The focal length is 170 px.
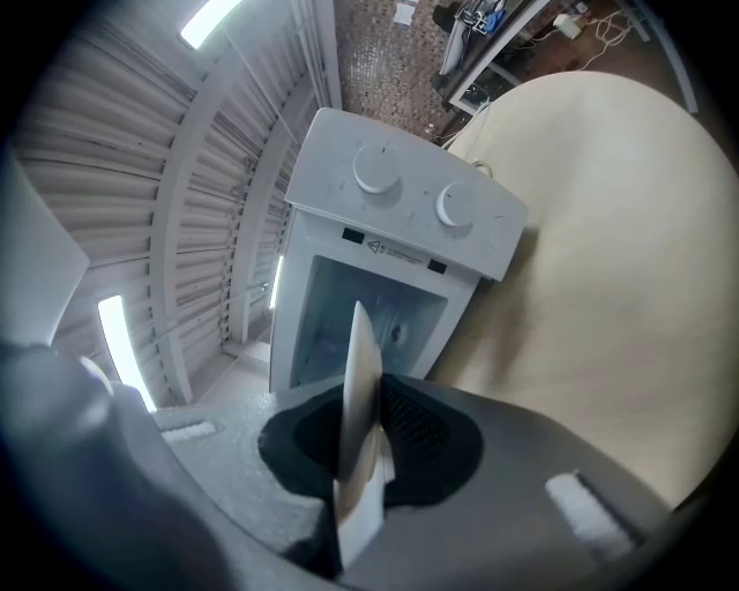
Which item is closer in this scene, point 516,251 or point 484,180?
point 484,180

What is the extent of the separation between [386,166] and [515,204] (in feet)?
0.454

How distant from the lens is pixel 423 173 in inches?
5.08

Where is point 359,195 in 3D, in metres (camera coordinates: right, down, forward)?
(-0.012, -0.081, 0.133)

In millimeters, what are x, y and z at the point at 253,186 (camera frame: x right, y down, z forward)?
(-1947, -1726, 2233)

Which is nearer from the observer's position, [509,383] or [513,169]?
[509,383]

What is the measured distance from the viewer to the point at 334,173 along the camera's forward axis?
12.6 centimetres

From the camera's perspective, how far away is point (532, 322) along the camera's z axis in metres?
0.138

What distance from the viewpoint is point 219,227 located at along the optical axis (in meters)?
1.949

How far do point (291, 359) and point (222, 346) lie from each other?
3.883m

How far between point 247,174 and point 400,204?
10.674 ft

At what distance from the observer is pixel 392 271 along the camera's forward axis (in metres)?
0.189

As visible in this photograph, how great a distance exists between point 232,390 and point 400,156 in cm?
362.6

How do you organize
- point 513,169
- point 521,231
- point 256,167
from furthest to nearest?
1. point 256,167
2. point 513,169
3. point 521,231

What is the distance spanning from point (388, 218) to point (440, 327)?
15.5 cm

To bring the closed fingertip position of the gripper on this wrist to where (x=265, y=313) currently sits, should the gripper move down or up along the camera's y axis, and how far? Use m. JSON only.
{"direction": "down", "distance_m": 0.494}

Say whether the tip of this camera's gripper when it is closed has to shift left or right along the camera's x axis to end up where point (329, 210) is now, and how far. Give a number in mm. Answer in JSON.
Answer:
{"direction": "left", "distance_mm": 31}

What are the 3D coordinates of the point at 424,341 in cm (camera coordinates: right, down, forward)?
(7.1, 6.8, 24.1)

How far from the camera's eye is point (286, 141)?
210.7 cm

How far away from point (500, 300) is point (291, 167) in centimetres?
456.3

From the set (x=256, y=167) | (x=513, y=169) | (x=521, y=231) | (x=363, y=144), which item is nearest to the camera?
(x=363, y=144)

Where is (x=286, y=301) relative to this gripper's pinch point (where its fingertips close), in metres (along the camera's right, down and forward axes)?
(-0.096, -0.043, 0.087)

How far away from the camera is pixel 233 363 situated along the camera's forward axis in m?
2.686

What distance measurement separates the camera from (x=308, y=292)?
200mm

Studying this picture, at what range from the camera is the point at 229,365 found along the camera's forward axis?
8.551ft

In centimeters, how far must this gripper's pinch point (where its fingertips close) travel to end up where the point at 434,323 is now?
14.9

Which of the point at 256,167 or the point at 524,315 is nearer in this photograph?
the point at 524,315
